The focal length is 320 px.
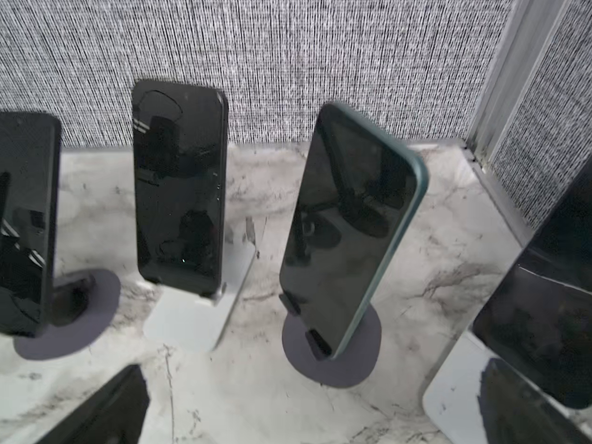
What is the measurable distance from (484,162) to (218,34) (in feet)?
1.366

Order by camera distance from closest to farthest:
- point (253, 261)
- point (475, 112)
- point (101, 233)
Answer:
point (253, 261) → point (101, 233) → point (475, 112)

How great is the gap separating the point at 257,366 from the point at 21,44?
1.563ft

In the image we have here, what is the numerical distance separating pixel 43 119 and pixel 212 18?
0.246 m

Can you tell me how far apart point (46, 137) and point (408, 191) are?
242 millimetres

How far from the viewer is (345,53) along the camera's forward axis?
1.353 ft

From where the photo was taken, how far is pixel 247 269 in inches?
12.27

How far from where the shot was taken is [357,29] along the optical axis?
392 millimetres

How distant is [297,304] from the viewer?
0.237 meters

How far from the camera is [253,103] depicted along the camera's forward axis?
0.455 m

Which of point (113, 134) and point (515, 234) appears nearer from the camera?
point (515, 234)

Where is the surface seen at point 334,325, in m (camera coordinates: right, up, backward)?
(0.024, -0.060, -0.202)

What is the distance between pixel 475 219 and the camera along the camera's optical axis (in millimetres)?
359

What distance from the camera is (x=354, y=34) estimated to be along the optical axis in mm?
397

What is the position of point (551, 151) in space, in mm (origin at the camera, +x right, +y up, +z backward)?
(309, 81, -375)

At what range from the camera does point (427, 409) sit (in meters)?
0.236

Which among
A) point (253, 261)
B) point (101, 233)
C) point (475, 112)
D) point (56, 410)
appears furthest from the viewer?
point (475, 112)

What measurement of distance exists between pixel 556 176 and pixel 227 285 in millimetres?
394

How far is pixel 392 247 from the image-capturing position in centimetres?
15.0

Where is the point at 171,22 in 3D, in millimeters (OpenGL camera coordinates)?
(-155, 235, -388)

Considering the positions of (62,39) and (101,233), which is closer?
(101,233)

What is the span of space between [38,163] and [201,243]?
12.2cm
